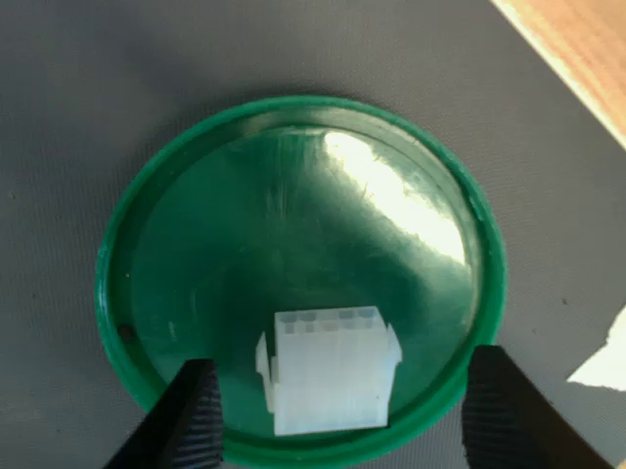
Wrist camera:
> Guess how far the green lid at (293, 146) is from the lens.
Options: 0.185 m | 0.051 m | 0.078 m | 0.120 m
0.120 m
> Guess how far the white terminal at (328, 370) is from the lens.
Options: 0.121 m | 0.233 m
0.121 m
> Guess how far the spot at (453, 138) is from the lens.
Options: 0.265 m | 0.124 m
0.124 m
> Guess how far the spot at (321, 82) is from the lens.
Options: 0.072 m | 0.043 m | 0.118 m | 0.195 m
0.118 m
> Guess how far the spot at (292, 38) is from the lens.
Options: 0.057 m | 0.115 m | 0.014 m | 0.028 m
0.115 m
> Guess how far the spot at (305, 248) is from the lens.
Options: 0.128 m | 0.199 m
0.128 m
